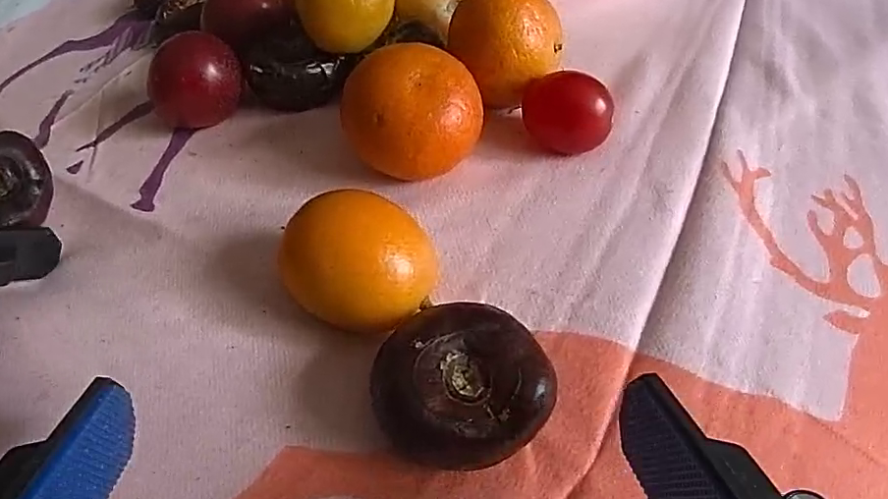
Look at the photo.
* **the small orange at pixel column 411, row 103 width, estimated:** 0.04 m
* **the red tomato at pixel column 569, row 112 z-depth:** 0.19 m
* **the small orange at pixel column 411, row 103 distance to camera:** 0.18 m
